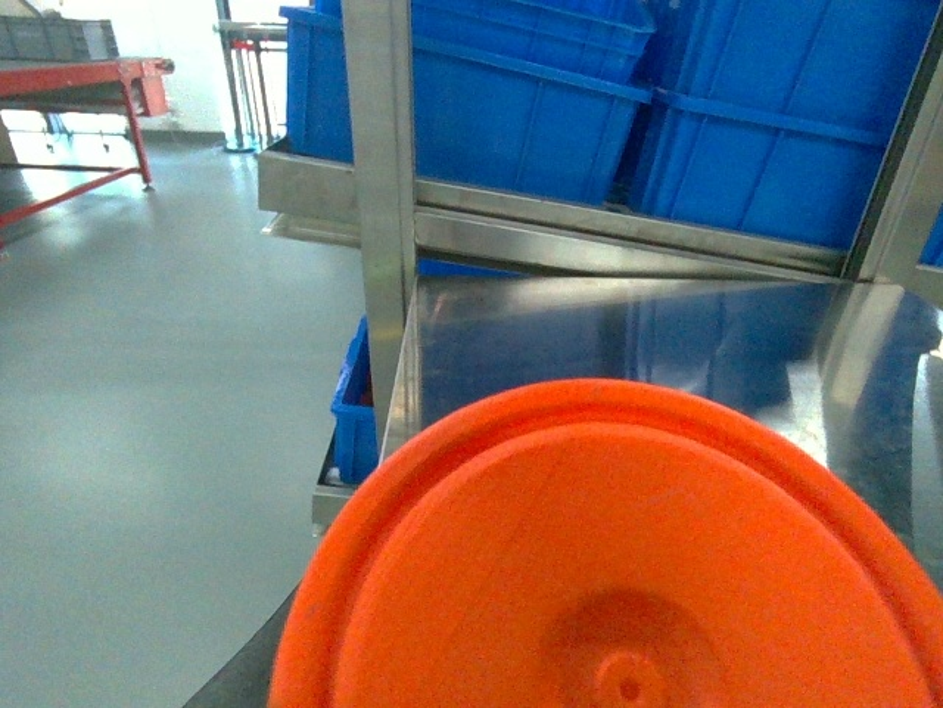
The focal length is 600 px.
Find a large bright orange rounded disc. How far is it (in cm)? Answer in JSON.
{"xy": [594, 545], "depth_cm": 8.3}
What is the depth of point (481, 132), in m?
0.79
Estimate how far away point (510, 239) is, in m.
0.73
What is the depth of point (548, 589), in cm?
8.2
